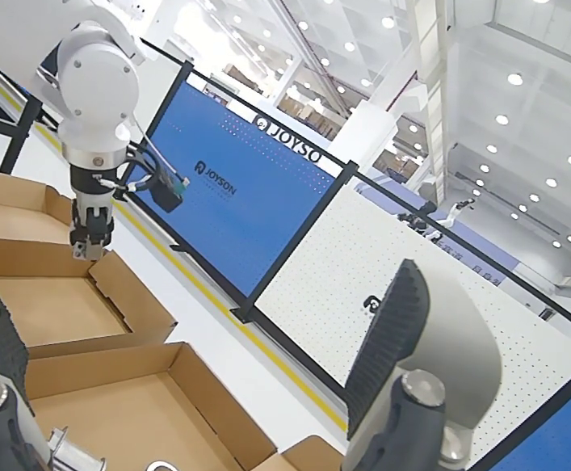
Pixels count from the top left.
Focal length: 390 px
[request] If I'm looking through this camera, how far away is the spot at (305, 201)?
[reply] approx. 107.1 cm
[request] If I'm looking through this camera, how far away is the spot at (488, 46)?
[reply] approx. 403.4 cm
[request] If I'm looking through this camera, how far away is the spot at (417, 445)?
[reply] approx. 7.3 cm
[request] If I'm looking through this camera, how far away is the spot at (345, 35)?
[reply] approx. 519.2 cm
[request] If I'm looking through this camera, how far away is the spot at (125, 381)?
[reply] approx. 50.6 cm
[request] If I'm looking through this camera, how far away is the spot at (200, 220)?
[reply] approx. 115.6 cm
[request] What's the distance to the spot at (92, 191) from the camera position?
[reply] approx. 44.2 cm
